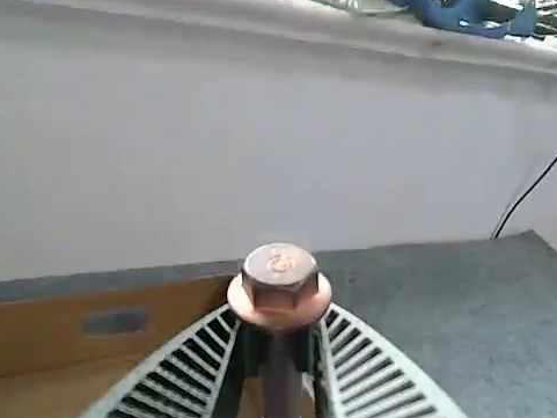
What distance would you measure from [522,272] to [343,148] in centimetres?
31.3

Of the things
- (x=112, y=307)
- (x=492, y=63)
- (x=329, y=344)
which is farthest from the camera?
(x=492, y=63)

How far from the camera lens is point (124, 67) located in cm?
40.8

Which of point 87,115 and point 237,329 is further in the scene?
point 87,115

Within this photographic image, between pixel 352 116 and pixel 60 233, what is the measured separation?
29.2 centimetres

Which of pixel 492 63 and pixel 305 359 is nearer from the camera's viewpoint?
pixel 305 359

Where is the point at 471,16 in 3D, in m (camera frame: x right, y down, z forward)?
(0.190, -0.189, 0.522)

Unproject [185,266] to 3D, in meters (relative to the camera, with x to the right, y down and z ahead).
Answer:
(-0.093, 0.058, 0.526)

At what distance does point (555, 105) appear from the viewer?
65.4 cm

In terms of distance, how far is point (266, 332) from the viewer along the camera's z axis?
0.11m

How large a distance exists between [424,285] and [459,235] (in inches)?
5.87

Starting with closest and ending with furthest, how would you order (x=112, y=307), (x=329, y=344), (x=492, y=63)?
(x=329, y=344), (x=112, y=307), (x=492, y=63)

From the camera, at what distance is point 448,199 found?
65.4 cm

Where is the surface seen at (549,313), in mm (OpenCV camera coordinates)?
(309, 119, 595)

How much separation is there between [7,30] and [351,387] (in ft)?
1.19

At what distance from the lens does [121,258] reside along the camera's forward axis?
0.50 meters

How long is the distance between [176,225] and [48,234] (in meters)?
0.11

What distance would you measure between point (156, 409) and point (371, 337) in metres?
0.04

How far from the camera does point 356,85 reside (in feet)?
1.66

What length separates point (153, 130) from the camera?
0.45 meters

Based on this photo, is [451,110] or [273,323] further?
[451,110]

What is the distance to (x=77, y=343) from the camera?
0.38 meters

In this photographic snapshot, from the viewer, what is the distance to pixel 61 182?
0.43 metres
